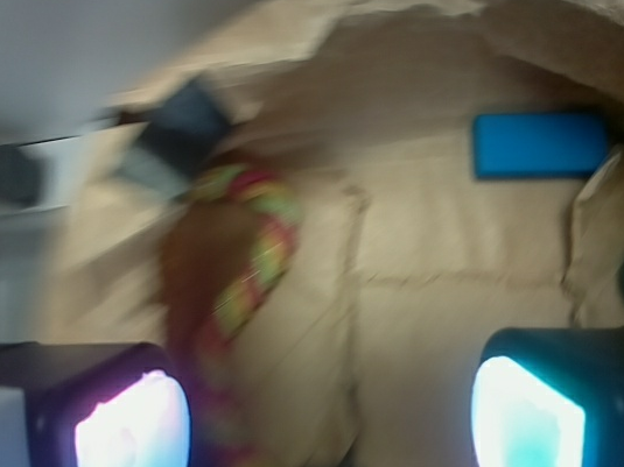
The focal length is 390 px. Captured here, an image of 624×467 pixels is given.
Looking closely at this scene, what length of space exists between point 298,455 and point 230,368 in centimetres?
5.3

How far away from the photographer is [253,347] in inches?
7.50

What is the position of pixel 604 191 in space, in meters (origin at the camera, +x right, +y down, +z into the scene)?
(0.140, -0.020, 0.176)

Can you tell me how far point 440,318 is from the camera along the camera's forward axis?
0.596 ft

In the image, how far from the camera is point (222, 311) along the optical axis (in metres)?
0.188

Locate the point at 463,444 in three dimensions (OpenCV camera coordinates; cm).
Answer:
(7.1, 9.9, 17.4)

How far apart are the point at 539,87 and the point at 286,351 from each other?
175mm

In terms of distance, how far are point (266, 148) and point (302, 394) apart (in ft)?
0.404

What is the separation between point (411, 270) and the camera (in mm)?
186

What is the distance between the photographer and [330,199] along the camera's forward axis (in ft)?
0.639

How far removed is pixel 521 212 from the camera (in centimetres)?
18.2

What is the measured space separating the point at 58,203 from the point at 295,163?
16.2cm

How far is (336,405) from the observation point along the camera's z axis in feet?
0.600

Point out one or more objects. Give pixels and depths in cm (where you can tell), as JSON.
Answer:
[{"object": "multicolored rope", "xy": [243, 285]}, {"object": "blue block", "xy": [539, 143], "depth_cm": 17.8}, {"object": "brown paper-lined enclosure", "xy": [448, 240], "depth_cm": 18.6}]

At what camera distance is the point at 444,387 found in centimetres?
17.8
